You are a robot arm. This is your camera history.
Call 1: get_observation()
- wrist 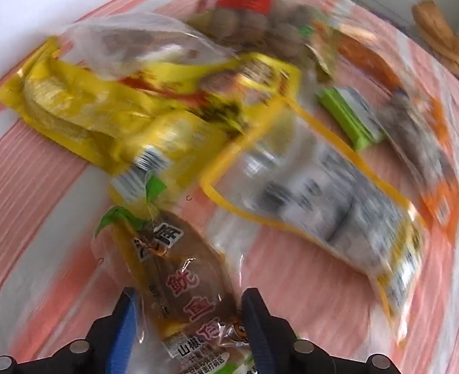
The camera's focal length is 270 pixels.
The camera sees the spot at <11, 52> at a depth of 15.9 cm.
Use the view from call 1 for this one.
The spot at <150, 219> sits 11.1 cm from the camera.
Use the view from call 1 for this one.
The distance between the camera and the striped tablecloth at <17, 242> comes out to 10.9 cm.
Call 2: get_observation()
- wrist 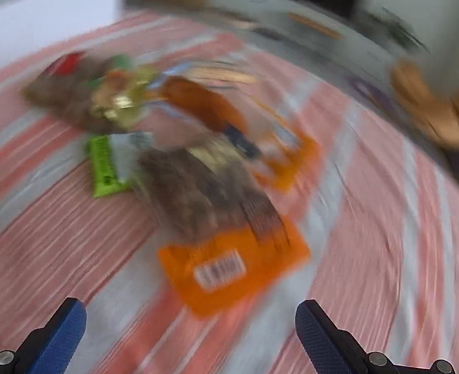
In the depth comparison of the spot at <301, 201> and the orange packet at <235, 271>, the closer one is the orange packet at <235, 271>.
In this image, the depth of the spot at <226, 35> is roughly 47.2 cm.
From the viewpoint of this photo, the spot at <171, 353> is 12.5 cm away.
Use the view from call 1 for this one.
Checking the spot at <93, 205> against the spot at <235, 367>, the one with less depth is the spot at <235, 367>.
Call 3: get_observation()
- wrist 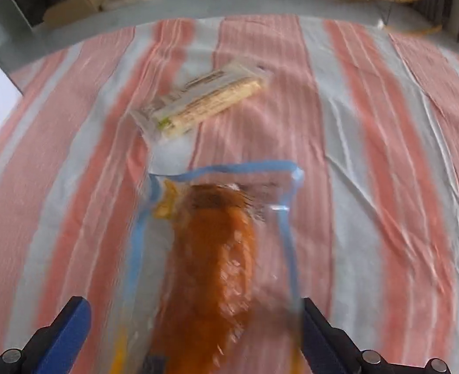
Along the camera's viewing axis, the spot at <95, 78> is 22.7 cm out.
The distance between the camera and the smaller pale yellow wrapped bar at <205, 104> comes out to 17.1 cm.
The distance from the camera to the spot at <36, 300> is 11.7 cm.
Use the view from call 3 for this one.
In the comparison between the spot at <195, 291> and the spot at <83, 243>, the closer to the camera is the spot at <195, 291>.
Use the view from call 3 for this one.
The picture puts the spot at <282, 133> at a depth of 15.4 cm.
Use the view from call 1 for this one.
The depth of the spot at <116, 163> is 13.2 cm.
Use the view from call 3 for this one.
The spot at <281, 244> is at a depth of 12.2 cm.
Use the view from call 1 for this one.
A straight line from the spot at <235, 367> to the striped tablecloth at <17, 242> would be 12.7 cm long.
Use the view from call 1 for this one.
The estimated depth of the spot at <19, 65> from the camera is 17.3 cm.
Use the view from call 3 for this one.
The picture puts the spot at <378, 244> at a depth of 11.7 cm.
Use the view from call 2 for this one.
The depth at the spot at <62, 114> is 22.3 cm.
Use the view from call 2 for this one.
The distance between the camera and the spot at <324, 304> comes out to 16.9 cm.
